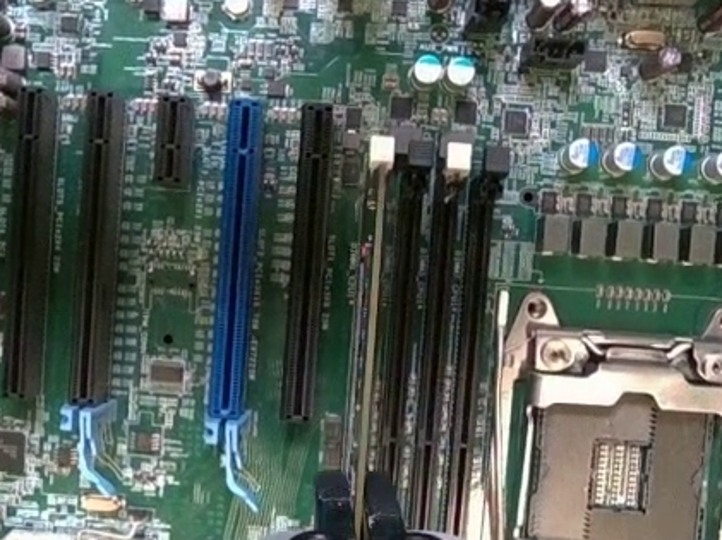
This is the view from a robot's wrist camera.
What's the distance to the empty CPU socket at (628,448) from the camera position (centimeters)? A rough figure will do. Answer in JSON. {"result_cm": 20}
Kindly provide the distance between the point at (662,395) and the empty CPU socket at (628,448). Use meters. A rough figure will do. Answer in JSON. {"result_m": 0.02}
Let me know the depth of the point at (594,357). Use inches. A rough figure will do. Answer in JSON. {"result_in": 8}
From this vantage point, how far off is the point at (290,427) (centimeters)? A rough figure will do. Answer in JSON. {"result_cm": 20}
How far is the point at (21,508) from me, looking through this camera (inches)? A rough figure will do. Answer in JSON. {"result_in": 8}
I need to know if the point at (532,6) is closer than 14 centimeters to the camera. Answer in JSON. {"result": false}
